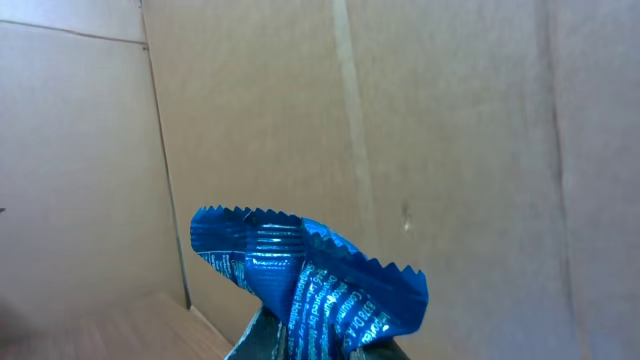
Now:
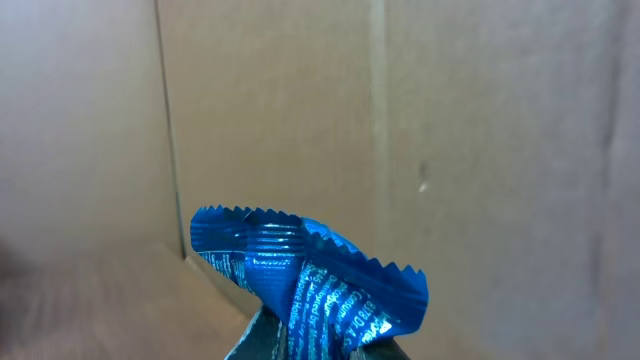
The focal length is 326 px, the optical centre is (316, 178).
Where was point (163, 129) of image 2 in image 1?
[162, 179]
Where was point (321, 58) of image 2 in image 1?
[303, 110]
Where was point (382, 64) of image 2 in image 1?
[358, 114]
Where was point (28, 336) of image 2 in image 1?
out of view
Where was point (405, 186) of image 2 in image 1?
[391, 225]
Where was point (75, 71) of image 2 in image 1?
[75, 132]
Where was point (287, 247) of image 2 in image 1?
moved
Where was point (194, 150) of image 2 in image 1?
[192, 198]
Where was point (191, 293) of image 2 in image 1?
[197, 343]
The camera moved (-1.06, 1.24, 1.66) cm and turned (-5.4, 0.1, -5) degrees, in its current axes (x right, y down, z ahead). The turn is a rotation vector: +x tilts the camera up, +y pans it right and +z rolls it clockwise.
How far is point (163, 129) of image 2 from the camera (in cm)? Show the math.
Same point in image 1: (162, 179)
Lens distortion: small
Corrected for the turn = (162, 179) rotated by (5.4, -0.1, 5) degrees = (162, 135)
Parallax in y = 135 − 129 = 6 px, too small to triangulate
Estimated depth ≈ 80.9 cm
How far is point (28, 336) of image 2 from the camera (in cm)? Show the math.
Same point in image 1: out of view, so can't triangulate
Estimated depth ≈ 46.5 cm
